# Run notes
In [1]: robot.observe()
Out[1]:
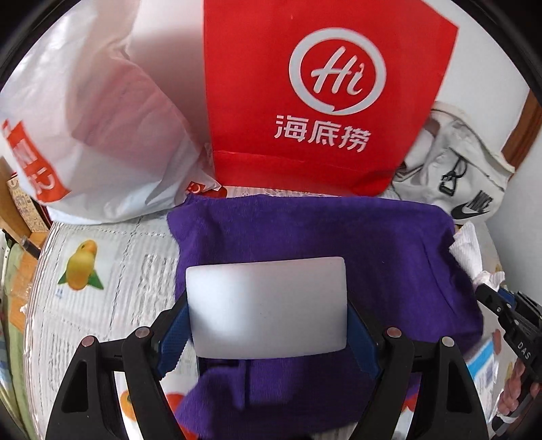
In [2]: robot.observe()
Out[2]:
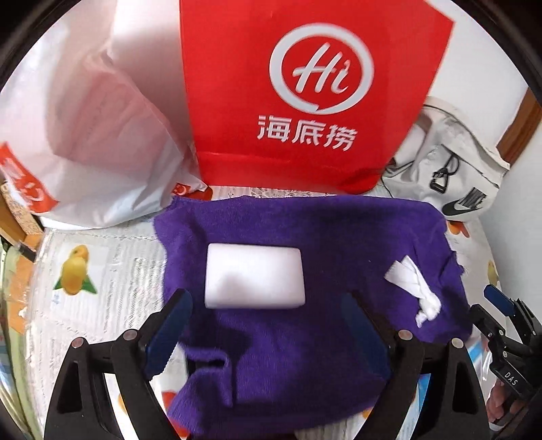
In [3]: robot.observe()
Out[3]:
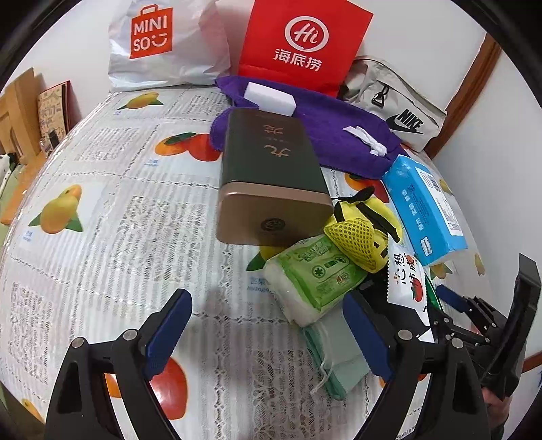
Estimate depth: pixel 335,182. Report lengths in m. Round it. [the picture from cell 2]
0.24

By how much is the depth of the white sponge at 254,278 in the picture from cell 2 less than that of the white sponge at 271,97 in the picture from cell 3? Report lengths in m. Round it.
0.11

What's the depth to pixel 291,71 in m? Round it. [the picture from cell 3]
0.33

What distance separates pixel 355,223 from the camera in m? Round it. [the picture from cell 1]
0.23

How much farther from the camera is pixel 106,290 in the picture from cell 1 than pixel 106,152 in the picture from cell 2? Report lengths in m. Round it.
0.04

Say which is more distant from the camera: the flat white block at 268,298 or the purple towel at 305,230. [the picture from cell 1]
purple towel

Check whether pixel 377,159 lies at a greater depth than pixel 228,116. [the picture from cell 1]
yes

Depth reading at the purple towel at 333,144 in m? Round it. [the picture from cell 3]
0.23

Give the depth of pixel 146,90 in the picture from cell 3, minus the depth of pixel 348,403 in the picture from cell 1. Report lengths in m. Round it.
0.15

